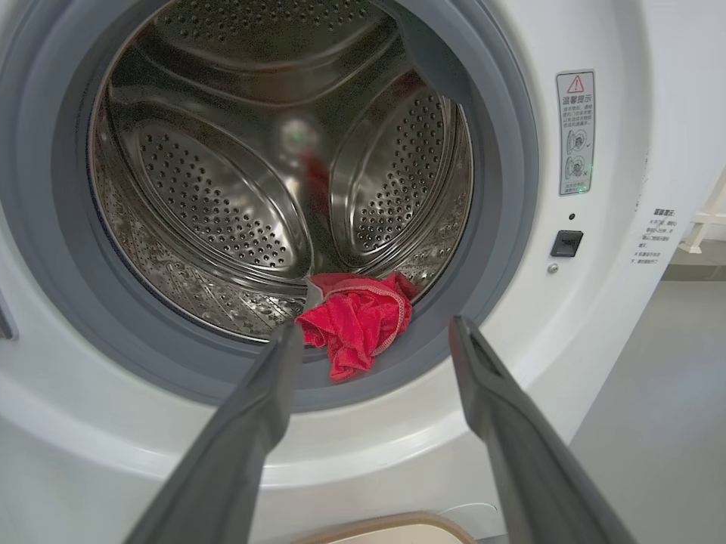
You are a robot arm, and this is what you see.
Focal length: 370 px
[request] Depth estimate for point (651, 23), please. Measure in centimetres. Roughly is fine.
[reply] Around 18 cm
[request] Which is farther out, point (537, 260) or point (302, 219)?
[reply] Point (302, 219)
[request] Which is at a greater distance from the camera, point (153, 409) or point (399, 414)?
[reply] Point (399, 414)
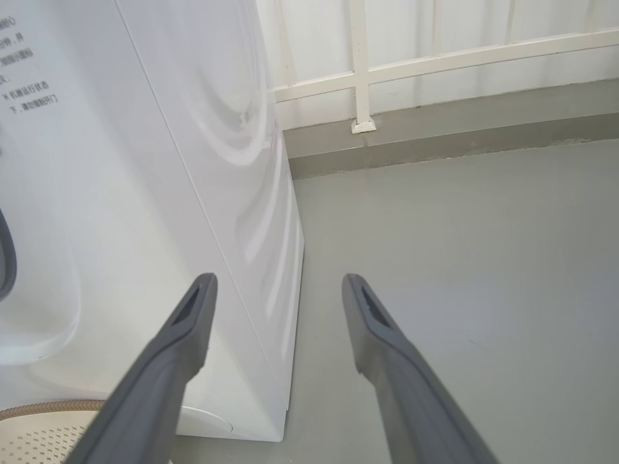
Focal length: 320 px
[request] Depth estimate for point (559, 64), please. Measure in centimetres. Roughly is fine.
[reply] Around 92 cm
[request] Which is farther out, point (311, 89) or point (239, 403)?
[reply] Point (311, 89)
[request] Which is at a greater distance from the camera, point (157, 61) or point (45, 361)?
[reply] Point (45, 361)
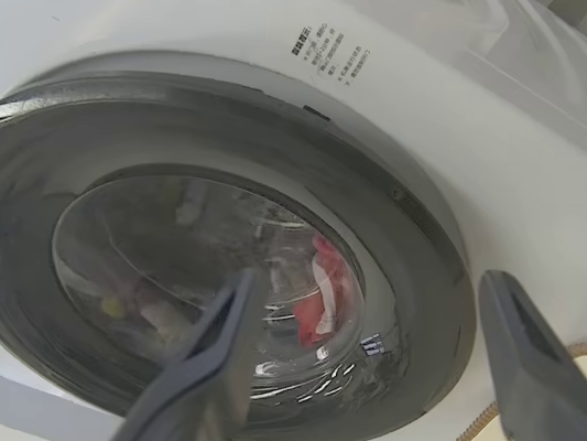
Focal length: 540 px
[request] Depth estimate for point (444, 56), please. Measure in centimetres. Roughly is fine.
[reply] Around 34 cm
[request] Which is farther out, point (110, 187) or point (345, 6)?
[reply] Point (110, 187)
[request] Which is at a greater distance from the camera, point (28, 14) or point (159, 289)?
[reply] Point (159, 289)
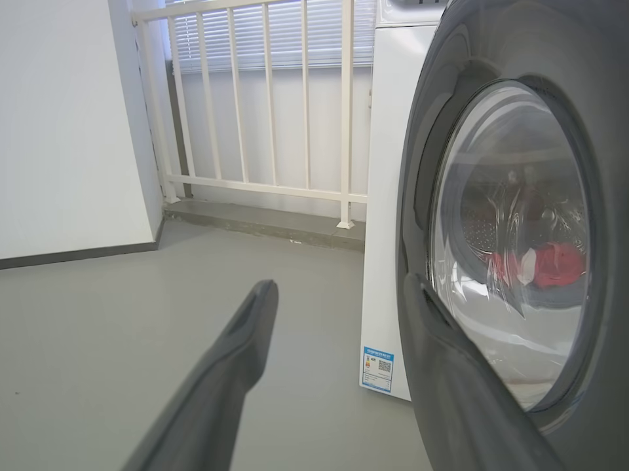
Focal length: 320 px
[request] Depth estimate for point (316, 358), please. Measure in centimetres. Roughly is fine.
[reply] Around 79 cm
[request] Which is farther out, point (343, 331) or point (153, 150)?
[reply] Point (153, 150)
[request] Which is at a greater distance from the camera, point (417, 218) or point (280, 381)?
[reply] Point (280, 381)
